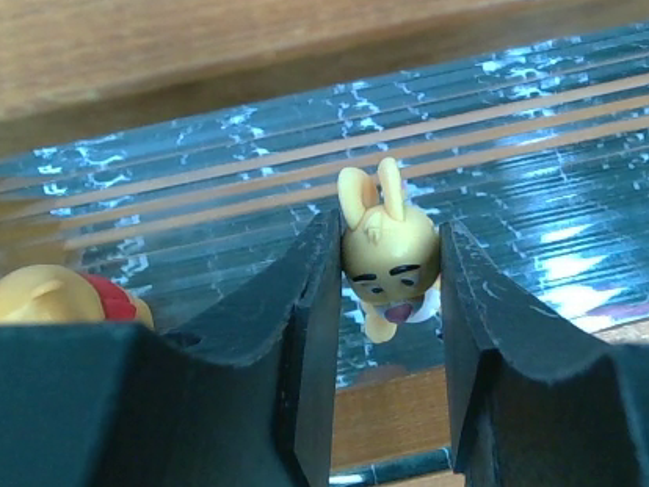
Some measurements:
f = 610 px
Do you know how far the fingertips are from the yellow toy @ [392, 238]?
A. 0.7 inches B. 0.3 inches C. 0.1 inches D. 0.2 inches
A

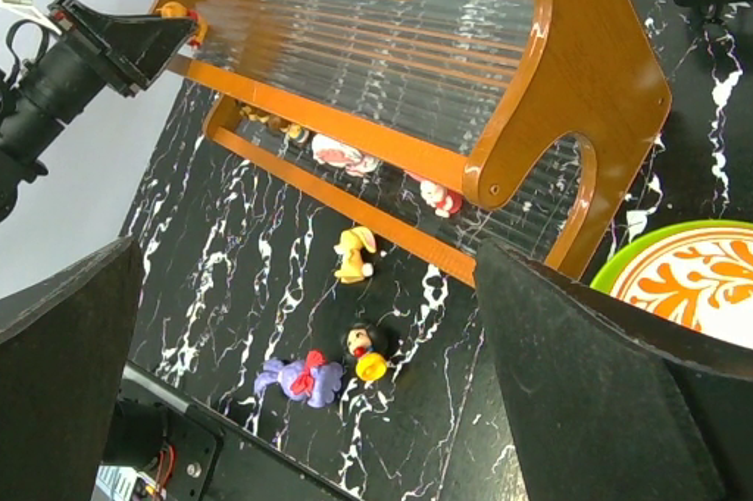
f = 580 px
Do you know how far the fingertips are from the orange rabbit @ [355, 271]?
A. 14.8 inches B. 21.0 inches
A

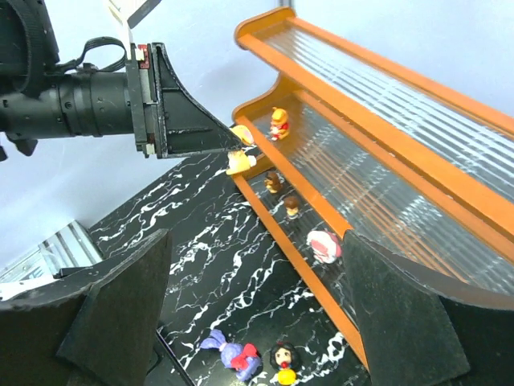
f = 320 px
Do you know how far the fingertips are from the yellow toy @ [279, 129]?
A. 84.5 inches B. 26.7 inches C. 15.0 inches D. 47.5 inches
C

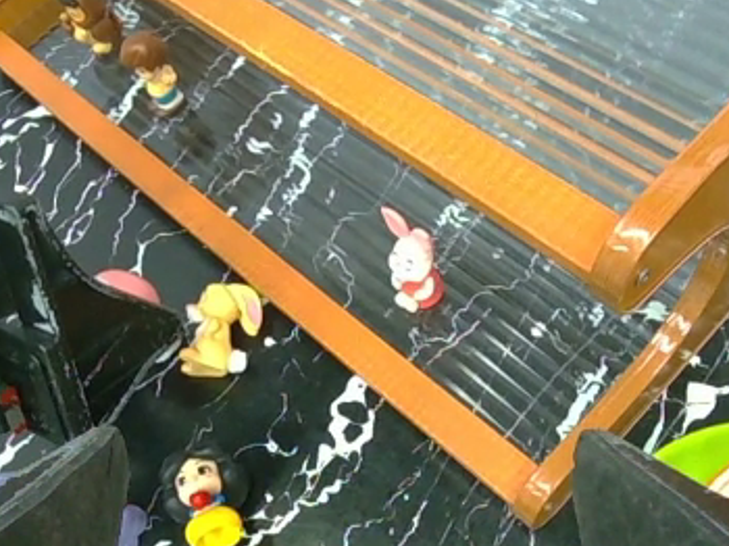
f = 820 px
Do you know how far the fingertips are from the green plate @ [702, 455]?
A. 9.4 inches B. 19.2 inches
A

